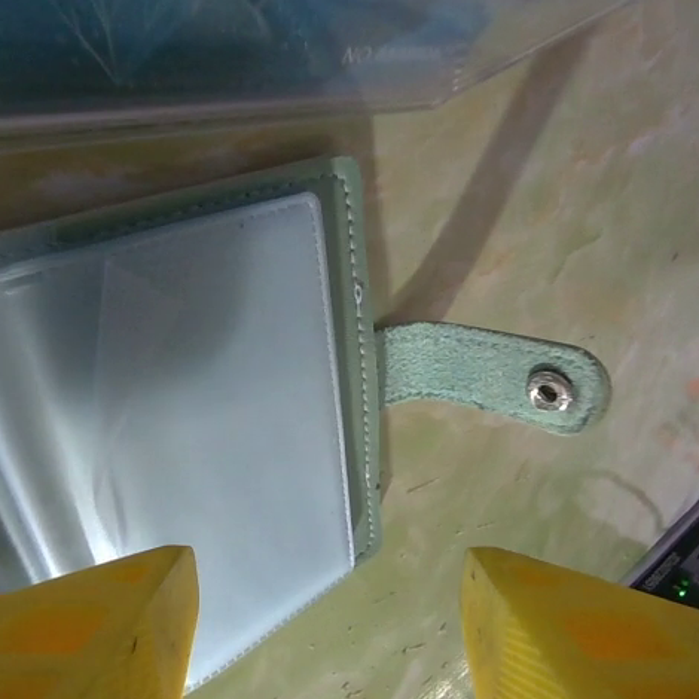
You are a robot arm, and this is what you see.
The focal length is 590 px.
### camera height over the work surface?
0.093m

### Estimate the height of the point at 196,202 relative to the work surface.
0.000m

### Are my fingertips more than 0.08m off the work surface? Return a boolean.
False

